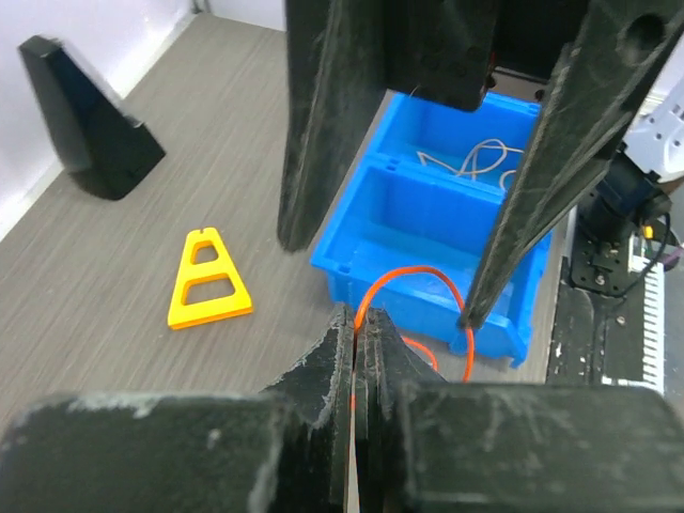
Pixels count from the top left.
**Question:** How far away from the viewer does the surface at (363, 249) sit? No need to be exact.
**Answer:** About 0.60 meters.

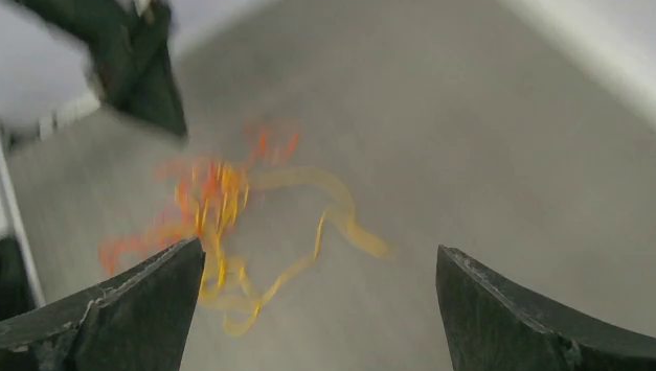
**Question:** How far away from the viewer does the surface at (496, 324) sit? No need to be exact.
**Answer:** About 0.10 meters.

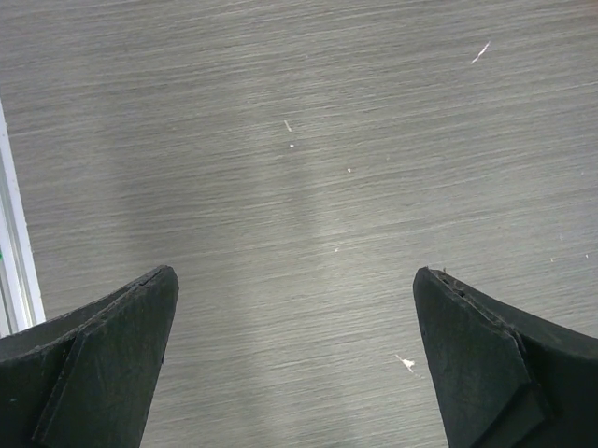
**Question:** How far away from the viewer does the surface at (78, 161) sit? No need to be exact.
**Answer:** About 0.36 meters.

